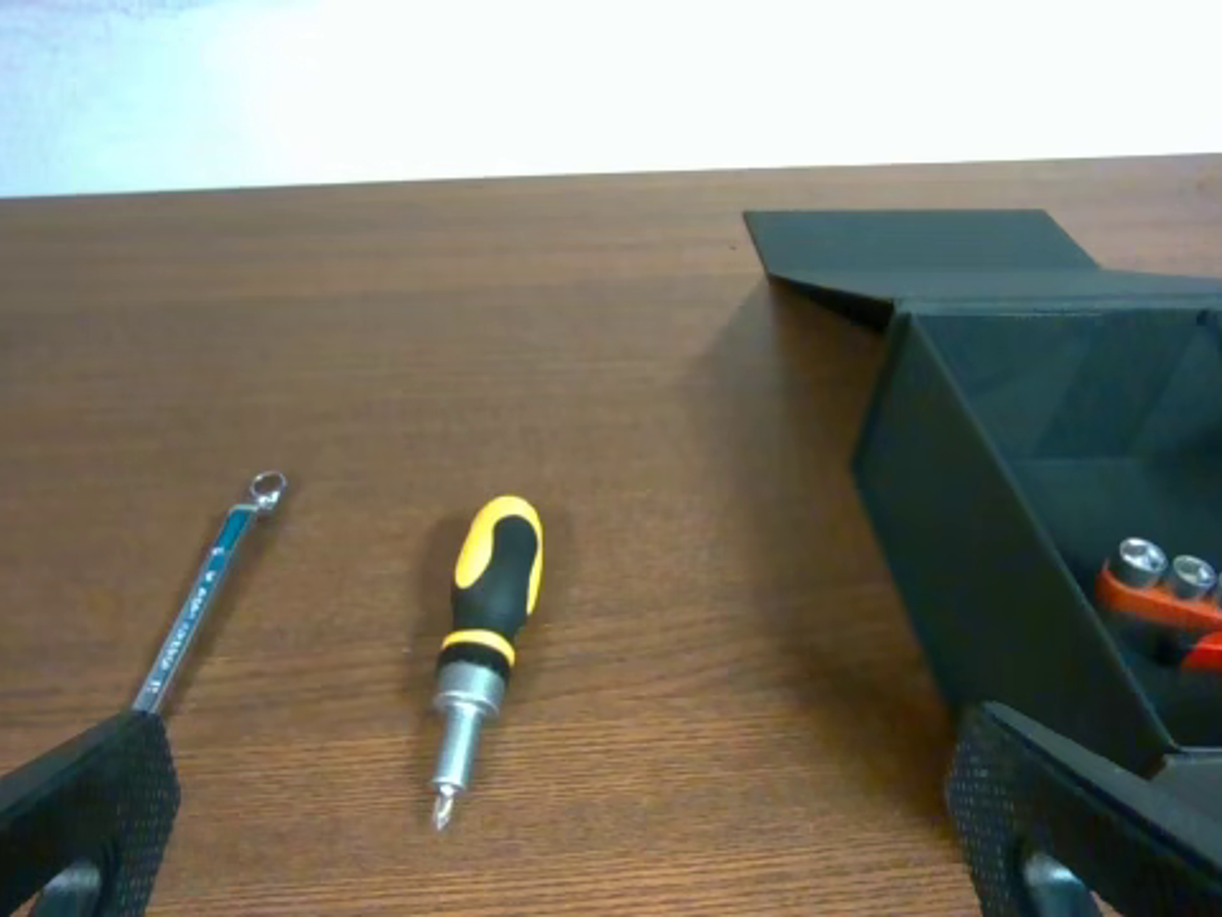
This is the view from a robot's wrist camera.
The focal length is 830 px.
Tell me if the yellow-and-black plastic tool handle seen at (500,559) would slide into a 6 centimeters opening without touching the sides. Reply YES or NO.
YES

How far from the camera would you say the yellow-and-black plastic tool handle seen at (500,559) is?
29 centimeters

